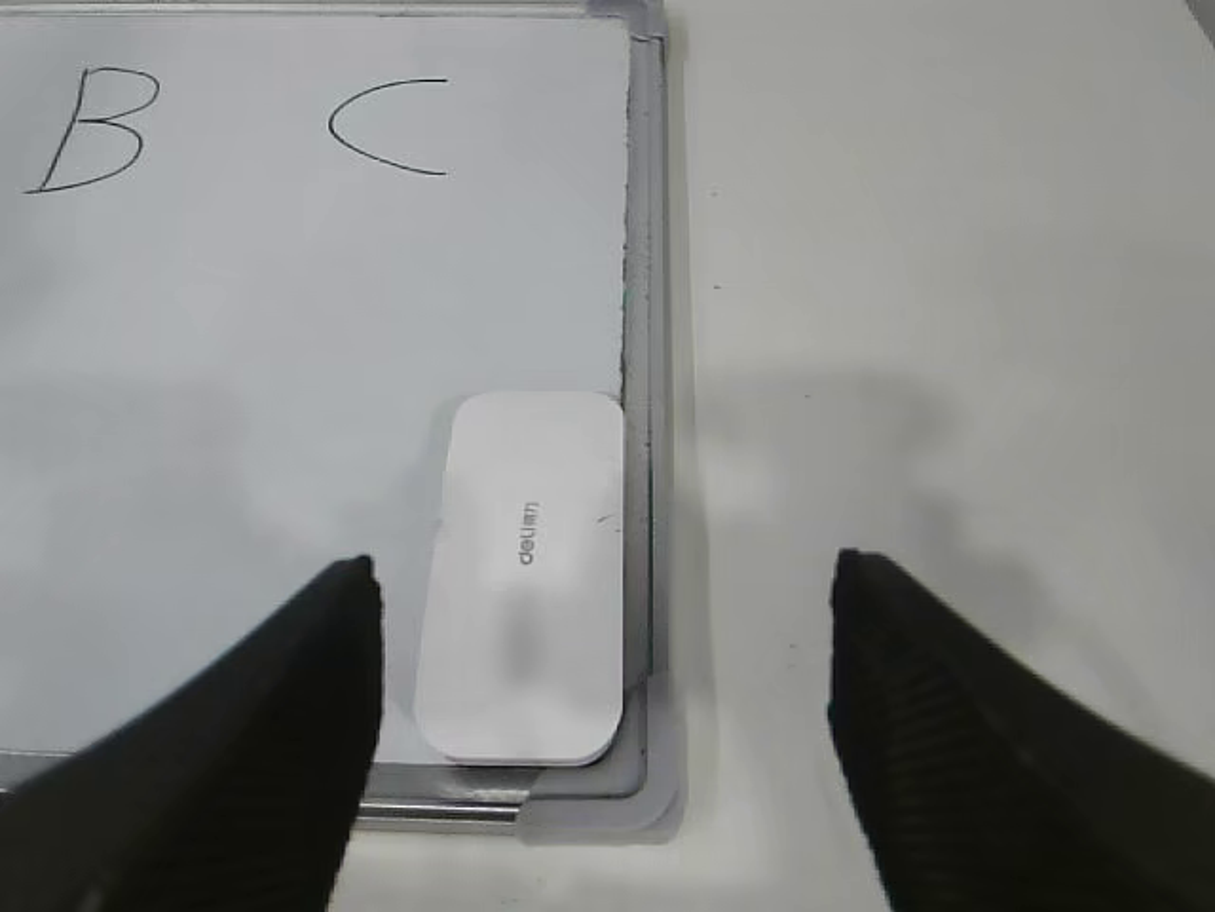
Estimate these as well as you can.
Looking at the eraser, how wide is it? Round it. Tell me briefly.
The eraser is roughly 0.06 m across.

